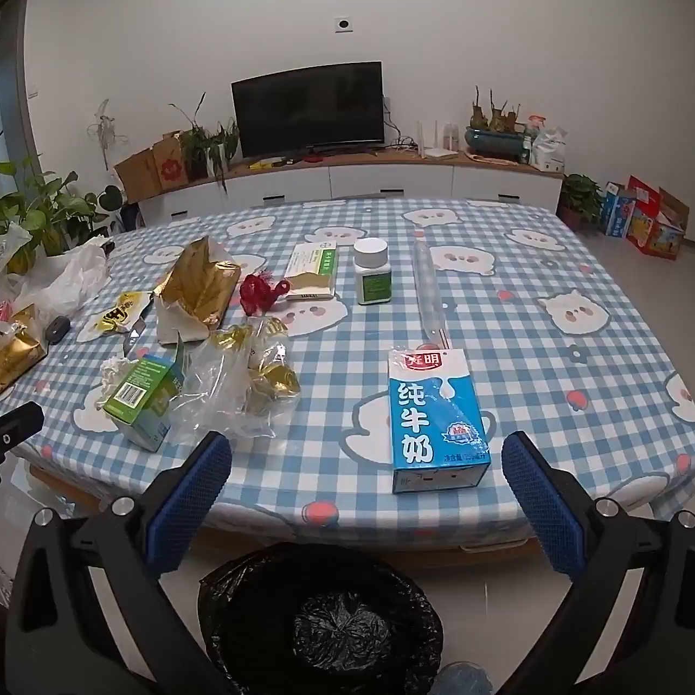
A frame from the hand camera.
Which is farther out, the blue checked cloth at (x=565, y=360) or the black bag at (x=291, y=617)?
The black bag is the more distant one.
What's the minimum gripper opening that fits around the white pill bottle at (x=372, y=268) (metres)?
I'd put it at 0.040 metres.
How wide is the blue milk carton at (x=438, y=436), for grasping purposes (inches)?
2.5 inches or so.
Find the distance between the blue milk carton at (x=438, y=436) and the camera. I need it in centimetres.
It's roughly 21.4 centimetres from the lens.
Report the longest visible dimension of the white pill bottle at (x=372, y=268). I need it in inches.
Maybe 2.9 inches.
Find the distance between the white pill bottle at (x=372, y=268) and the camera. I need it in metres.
That's 0.355 metres.
